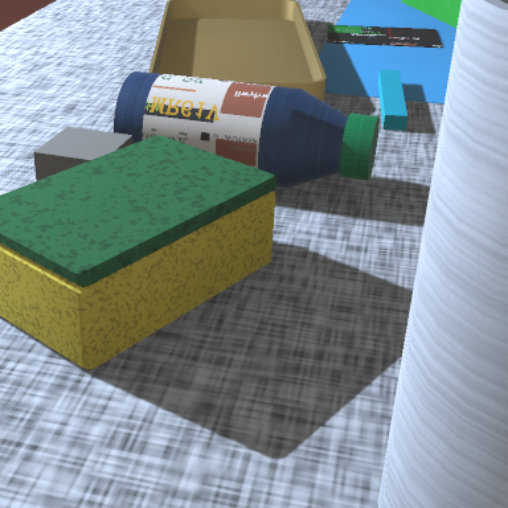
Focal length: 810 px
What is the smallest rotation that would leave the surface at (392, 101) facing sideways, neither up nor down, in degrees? 90 deg
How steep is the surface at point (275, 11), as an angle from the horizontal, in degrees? 90 deg
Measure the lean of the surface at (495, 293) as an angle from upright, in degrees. 0 deg
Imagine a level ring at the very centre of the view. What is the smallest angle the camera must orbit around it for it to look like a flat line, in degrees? 29 deg
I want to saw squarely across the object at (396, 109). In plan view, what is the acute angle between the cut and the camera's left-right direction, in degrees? 4 deg
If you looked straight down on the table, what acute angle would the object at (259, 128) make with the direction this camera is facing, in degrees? 77 deg
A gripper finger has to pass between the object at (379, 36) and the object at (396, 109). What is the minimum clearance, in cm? 9.3cm
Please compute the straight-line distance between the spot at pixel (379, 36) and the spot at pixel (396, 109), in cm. 19.3cm
